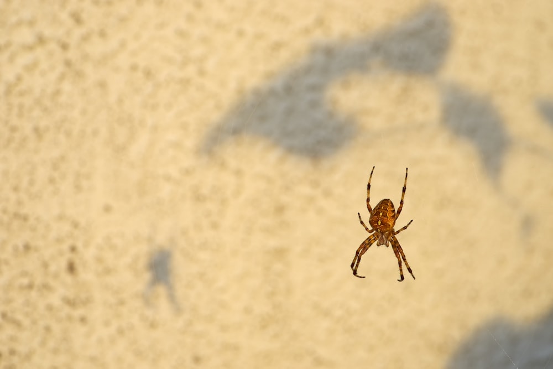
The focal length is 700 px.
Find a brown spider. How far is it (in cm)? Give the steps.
Position in the image: (382, 228)
Edge pixels: (364, 277), (373, 166)
Apparent size = sqrt((373 - 364)^2 + (277 - 166)^2) = 111 px
Actual size ≈ 3.4 cm
Depth = focal length * actual size / apparent size = 700 * 3.4 / 111 = 21.4 cm
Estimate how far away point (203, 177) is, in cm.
27.1
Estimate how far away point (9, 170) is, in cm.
25.3
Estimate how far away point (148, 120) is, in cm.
26.4
